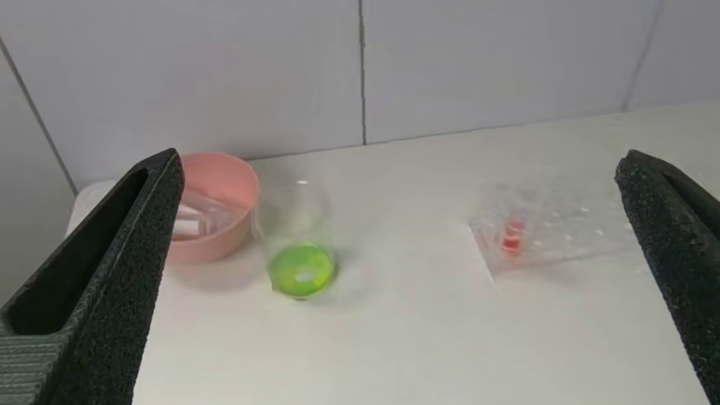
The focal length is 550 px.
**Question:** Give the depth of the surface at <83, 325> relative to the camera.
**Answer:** approximately 77 mm

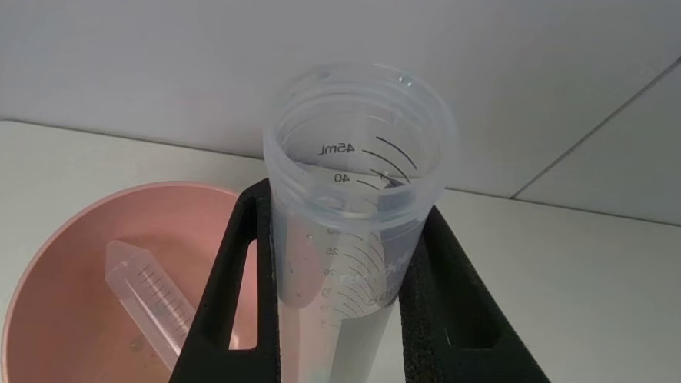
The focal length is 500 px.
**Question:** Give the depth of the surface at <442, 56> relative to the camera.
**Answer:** approximately 260 mm

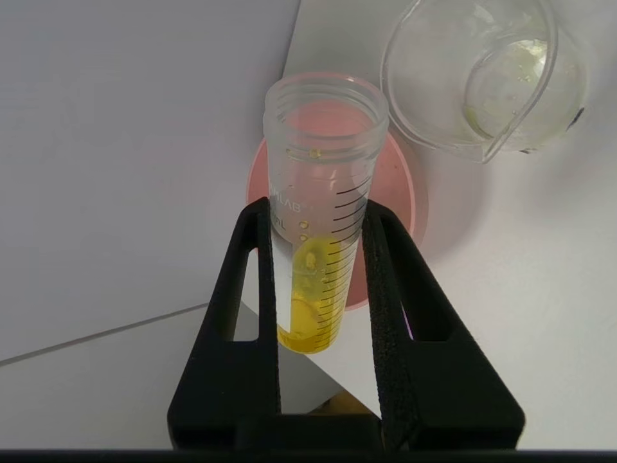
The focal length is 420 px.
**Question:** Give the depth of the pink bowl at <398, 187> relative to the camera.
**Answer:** approximately 321 mm

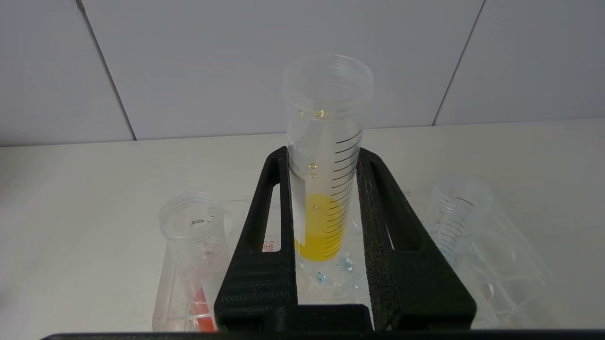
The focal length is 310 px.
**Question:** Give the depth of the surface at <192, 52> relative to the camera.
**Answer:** approximately 321 mm

